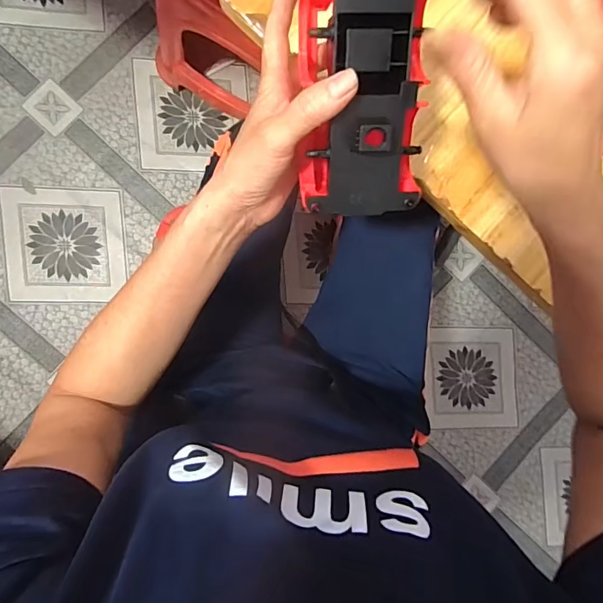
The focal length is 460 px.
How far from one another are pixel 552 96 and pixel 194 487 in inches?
10.19

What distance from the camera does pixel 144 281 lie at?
0.329 meters

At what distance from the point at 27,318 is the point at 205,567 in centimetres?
83.6

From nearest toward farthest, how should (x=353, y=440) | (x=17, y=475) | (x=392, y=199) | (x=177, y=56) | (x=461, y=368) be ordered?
(x=17, y=475) → (x=392, y=199) → (x=353, y=440) → (x=177, y=56) → (x=461, y=368)

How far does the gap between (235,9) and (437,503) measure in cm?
42.0

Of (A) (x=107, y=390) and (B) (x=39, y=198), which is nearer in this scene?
(A) (x=107, y=390)

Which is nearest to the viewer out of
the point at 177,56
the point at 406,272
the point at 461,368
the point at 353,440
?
the point at 353,440

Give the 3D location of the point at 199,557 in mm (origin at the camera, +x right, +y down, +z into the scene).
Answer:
(-46, 114, 214)

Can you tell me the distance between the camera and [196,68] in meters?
0.801

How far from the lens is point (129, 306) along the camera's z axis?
0.336 meters

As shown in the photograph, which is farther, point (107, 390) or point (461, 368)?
point (461, 368)

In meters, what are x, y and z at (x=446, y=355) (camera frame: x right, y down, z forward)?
(0.312, 0.114, 1.022)

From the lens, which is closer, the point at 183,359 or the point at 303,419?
the point at 303,419

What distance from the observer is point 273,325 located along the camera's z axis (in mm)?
571

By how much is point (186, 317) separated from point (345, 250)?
24.5 centimetres

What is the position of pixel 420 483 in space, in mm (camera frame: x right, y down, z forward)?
(72, 110, 294)

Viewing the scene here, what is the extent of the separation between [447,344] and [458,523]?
31.08 inches

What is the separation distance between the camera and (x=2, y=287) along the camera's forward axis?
2.858ft

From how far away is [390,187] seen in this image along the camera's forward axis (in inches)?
11.68

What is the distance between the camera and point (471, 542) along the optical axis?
25.6 cm

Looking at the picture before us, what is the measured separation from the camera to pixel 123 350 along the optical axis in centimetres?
34.0

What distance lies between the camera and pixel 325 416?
39.0 cm
